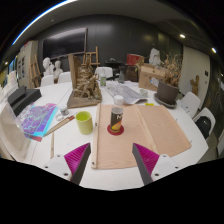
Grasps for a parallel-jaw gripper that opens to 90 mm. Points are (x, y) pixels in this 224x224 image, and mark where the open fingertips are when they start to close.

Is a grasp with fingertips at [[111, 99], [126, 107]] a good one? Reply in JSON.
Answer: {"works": true}

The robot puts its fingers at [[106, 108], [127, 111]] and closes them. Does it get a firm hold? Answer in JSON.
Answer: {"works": false, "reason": "misses"}

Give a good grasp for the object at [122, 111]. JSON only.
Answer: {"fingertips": [[111, 103], [125, 105]]}

